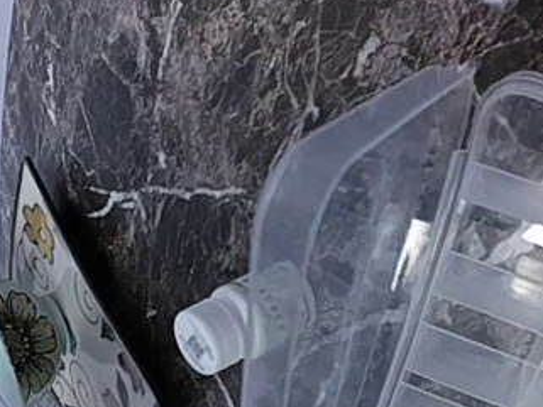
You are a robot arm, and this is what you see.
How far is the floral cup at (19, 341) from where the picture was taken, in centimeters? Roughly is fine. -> The floral cup at (19, 341) sits about 38 cm away.
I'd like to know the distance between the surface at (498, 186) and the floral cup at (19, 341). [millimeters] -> It comes to 346 mm.
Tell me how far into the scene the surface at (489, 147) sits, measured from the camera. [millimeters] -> I'd say 150 mm.
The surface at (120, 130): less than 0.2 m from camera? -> no
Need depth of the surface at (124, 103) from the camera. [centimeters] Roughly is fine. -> 30 cm or so.
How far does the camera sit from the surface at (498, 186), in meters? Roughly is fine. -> Maybe 0.15 m.
